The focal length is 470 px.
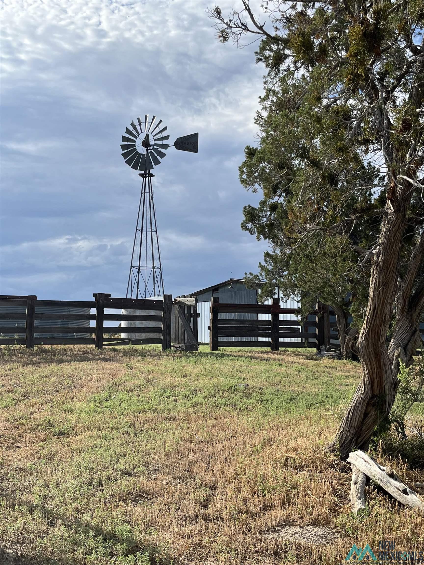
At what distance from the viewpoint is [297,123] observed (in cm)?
916

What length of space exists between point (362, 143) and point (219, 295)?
2337 cm

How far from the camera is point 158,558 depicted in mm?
4016

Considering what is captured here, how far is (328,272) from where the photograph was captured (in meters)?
12.4

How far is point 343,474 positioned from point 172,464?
7.09 feet

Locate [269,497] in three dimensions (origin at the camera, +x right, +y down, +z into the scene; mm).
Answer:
(624, 2351, 5152)

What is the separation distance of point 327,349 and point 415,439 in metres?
12.8

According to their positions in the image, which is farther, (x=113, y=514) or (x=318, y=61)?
(x=318, y=61)

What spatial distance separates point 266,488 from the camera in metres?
5.35

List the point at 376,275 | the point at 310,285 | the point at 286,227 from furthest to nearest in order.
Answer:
the point at 310,285 → the point at 286,227 → the point at 376,275

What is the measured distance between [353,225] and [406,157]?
1.47m

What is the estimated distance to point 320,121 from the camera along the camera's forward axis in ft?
23.3

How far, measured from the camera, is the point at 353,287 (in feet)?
42.9

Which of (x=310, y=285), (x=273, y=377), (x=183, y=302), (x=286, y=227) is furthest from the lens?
(x=183, y=302)

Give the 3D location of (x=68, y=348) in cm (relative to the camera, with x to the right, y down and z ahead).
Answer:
(-507, 231, 1661)

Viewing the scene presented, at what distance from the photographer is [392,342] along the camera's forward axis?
321 inches

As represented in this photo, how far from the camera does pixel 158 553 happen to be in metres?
4.08

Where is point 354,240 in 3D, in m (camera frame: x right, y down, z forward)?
(3.17, -0.93, 10.48)

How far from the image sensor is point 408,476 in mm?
5840

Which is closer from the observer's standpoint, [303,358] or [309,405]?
[309,405]

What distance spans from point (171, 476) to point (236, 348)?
16.2 meters

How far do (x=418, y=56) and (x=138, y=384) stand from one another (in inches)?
331

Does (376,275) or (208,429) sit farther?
(208,429)
